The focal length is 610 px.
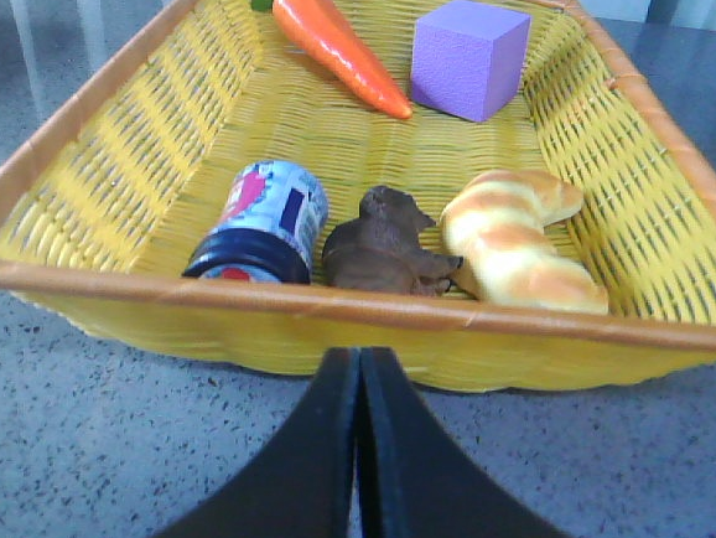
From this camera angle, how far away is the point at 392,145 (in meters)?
0.392

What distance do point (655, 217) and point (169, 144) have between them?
24.8 cm

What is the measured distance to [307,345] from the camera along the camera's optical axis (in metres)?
0.209

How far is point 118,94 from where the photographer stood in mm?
291

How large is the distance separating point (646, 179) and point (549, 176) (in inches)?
1.86

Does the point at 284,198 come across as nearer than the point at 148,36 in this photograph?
Yes

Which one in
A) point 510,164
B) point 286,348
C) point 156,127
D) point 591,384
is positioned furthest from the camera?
point 510,164

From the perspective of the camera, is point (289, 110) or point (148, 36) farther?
point (289, 110)

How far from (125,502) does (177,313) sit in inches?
2.80

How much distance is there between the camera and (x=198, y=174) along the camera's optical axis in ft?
1.139

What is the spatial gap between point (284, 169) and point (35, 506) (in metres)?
0.159

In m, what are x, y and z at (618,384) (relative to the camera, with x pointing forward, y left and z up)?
(0.266, -0.112, -0.050)

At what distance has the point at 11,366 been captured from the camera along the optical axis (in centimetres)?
25.1

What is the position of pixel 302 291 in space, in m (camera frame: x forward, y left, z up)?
(0.182, 0.016, -0.007)

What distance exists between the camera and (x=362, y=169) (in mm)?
372

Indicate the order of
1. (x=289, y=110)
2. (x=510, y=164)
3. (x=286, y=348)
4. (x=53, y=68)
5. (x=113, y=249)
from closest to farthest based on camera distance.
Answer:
(x=286, y=348) < (x=113, y=249) < (x=510, y=164) < (x=289, y=110) < (x=53, y=68)

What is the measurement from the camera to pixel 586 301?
0.838ft

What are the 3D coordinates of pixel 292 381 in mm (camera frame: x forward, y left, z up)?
(254, 27, -46)

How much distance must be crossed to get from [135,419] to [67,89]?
0.985 feet

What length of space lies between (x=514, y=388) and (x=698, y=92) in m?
0.390

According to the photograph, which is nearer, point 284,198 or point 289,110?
point 284,198

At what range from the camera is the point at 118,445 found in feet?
0.749

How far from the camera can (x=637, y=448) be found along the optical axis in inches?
9.58
